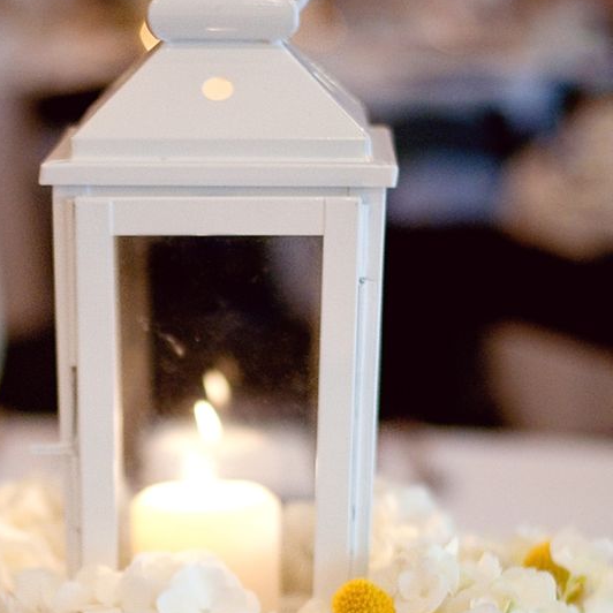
Need depth of the white lantern from the camera.
A. 173 centimetres
B. 353 centimetres
C. 85 centimetres
C

how far away is the white pillar candle seen at [214, 527] from the camera in this shot
A. 30 centimetres
B. 52 centimetres
C. 88 centimetres
D. 152 centimetres
C

What's the distance to the lantern glass pane seen at [219, 361] from the camera position?
A. 52 centimetres
B. 89 centimetres
B

